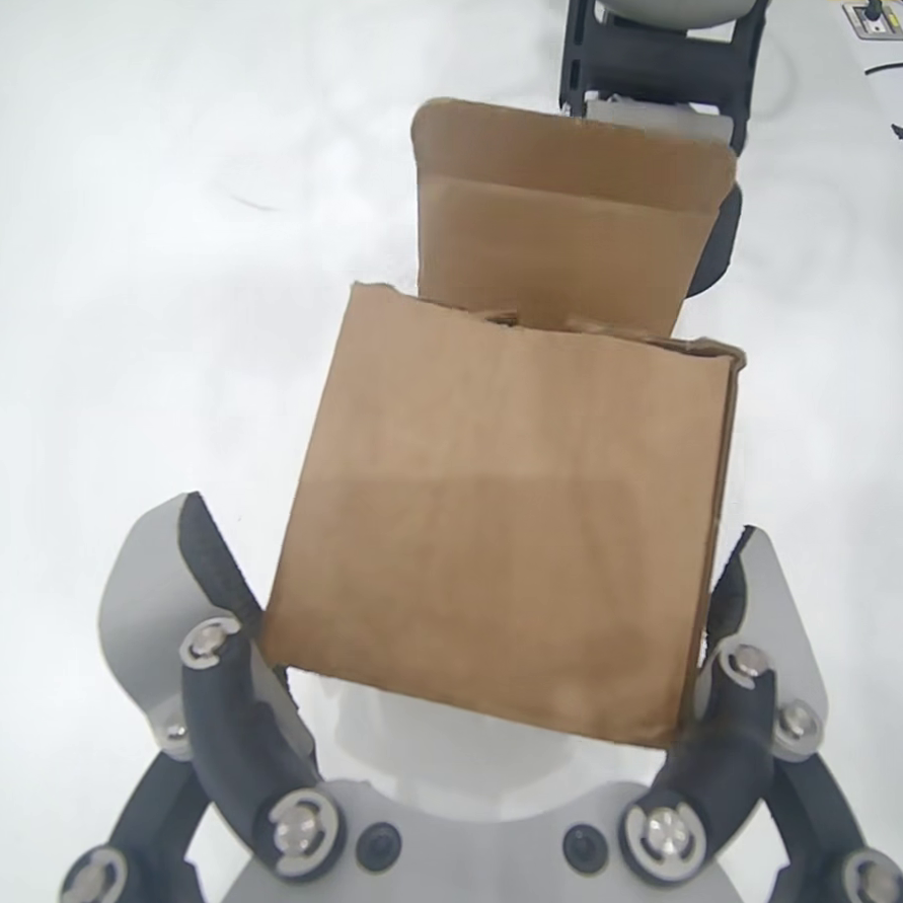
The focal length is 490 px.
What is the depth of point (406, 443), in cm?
9.4
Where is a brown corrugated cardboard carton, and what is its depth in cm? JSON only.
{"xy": [501, 529], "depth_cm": 9.0}
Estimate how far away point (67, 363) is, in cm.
19.3
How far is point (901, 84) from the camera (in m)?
0.93
